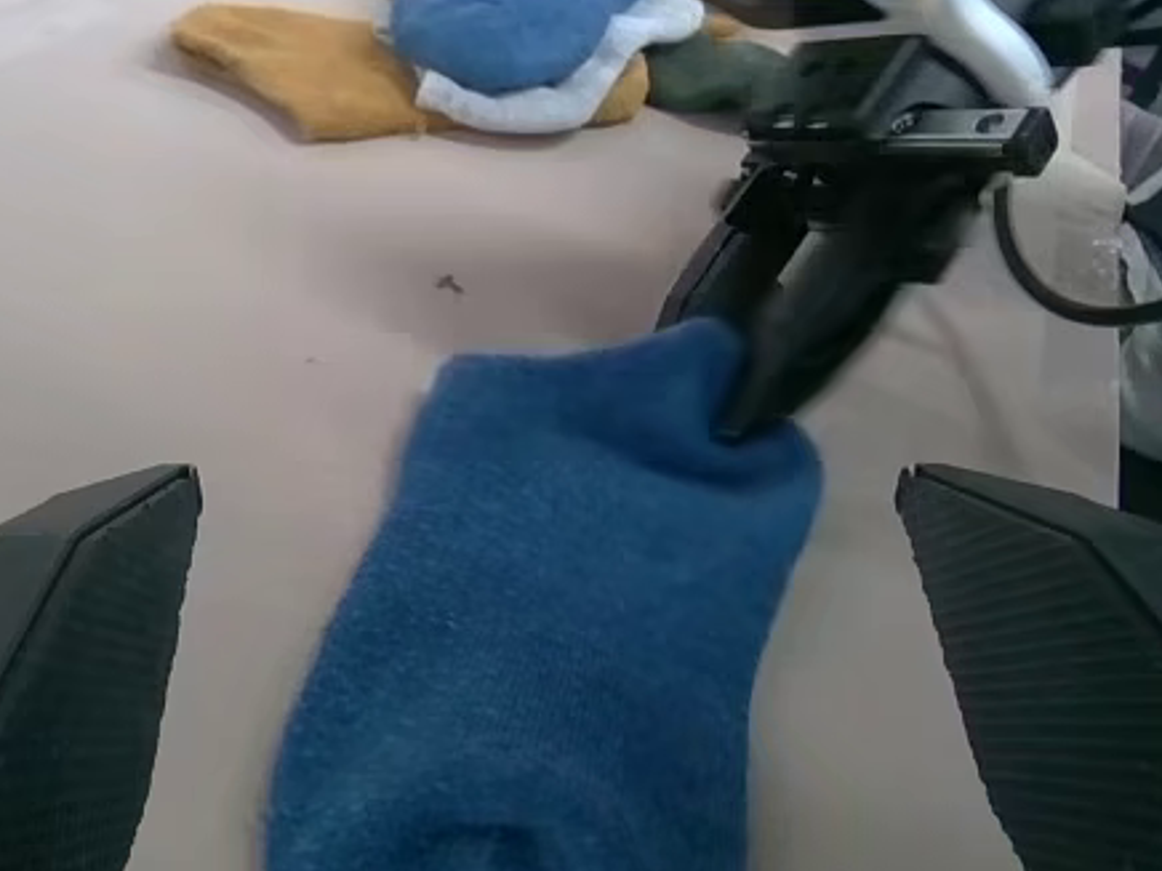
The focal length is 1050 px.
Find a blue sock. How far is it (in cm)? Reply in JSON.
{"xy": [502, 851], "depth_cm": 15.2}
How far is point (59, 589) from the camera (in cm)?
7.2
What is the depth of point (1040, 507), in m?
0.082
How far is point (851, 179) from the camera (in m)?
0.240
